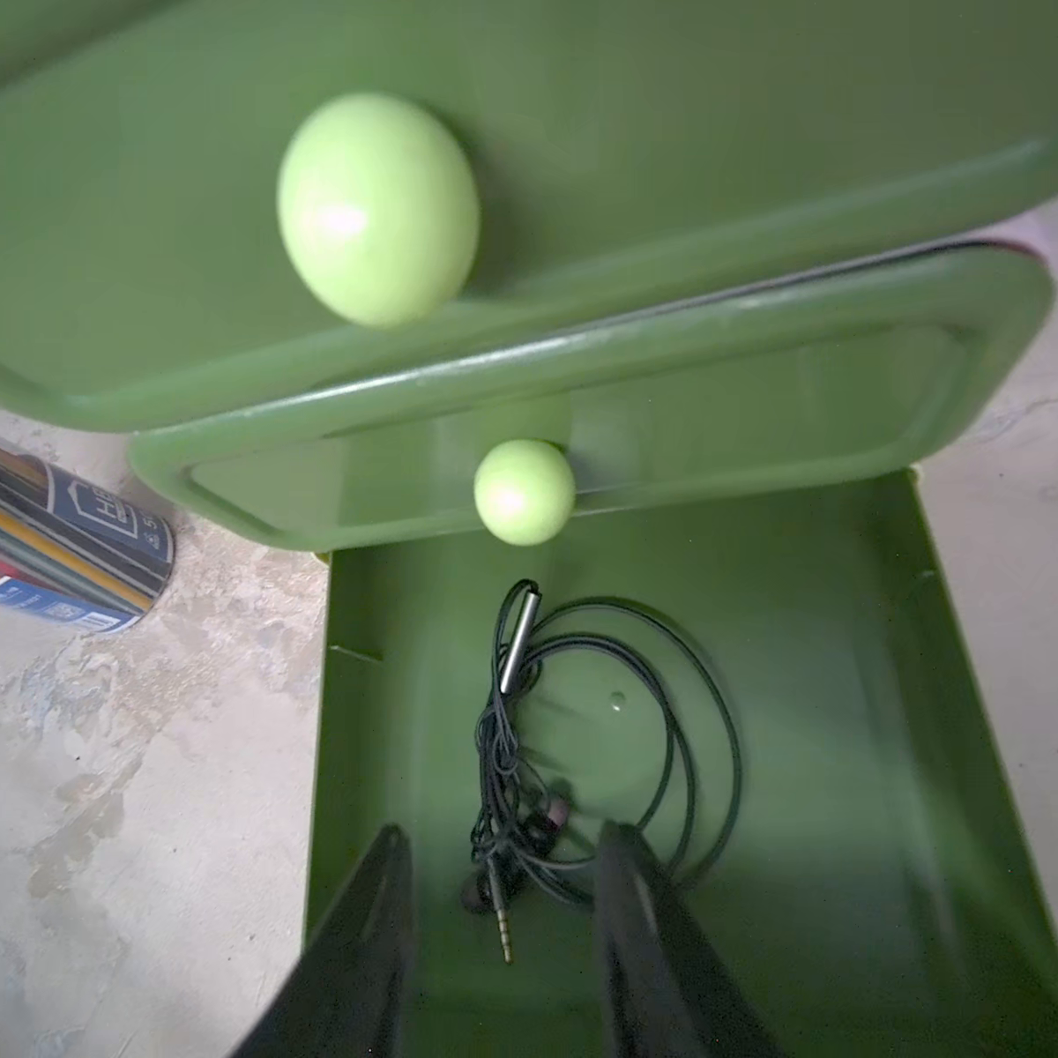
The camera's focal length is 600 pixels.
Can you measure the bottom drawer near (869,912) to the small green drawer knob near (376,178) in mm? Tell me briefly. roughly 230 millimetres
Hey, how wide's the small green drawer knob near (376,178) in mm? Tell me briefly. Just about 24 millimetres.
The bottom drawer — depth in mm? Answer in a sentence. The depth is 185 millimetres.
